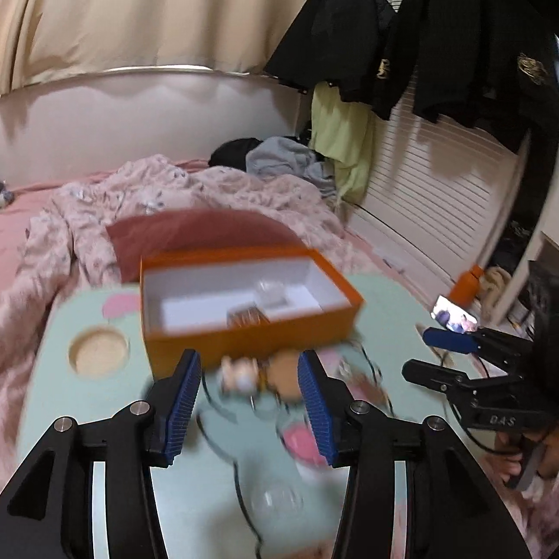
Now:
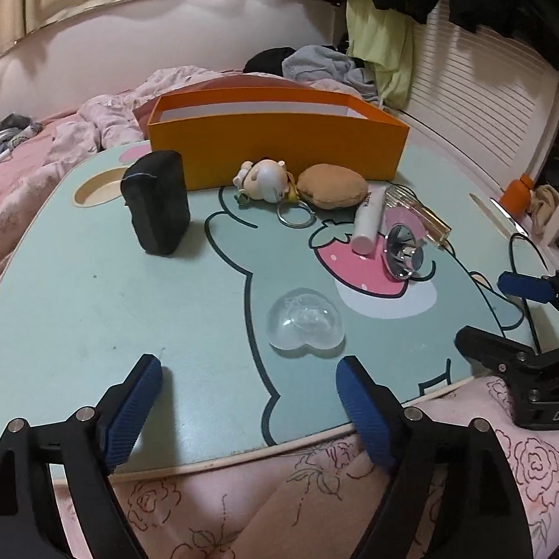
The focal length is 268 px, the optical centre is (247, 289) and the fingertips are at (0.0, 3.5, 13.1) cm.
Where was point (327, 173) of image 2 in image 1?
[290, 370]
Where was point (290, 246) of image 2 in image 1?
[262, 433]
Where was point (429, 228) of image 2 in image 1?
[371, 397]
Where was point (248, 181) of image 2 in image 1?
[229, 384]
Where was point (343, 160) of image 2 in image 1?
[304, 340]
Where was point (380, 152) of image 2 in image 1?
[336, 323]
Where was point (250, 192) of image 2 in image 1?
[230, 390]
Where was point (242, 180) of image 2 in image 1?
[223, 383]
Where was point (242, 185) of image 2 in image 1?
[224, 386]
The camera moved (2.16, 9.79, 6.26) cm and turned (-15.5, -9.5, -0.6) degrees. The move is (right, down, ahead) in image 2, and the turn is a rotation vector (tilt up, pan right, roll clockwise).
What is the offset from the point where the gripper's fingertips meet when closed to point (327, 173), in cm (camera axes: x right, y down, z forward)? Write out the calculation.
Match in image 1: (290, 370)
Lens distortion: too large to triangulate
Estimated depth ≈ 18.0 cm
Right of the camera ≈ 6.0 cm
Down from the camera ≈ -8.6 cm
From the fingertips = (right, down, depth) - fingertips = (6.0, -8.6, 18.0) - (0.0, 3.5, 13.1) = (6.0, -12.1, 4.9) cm
Would the fingertips close on that exact spot? no
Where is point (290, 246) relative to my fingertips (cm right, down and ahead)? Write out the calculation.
Match in image 1: (262, 433)
Lens distortion: too large to triangulate
Estimated depth ≈ 17.2 cm
Right of the camera = (x - centre x) * depth / focal length = (290 - 247) * 17.2 / 268 = 2.8 cm
Down from the camera = (y - centre y) * depth / focal length = (246 - 289) * 17.2 / 268 = -2.8 cm
From the fingertips = (right, down, depth) - fingertips = (2.8, -2.8, 17.2) - (0.0, 3.5, 13.1) = (2.8, -6.3, 4.1) cm
Would the fingertips close on that exact spot? no
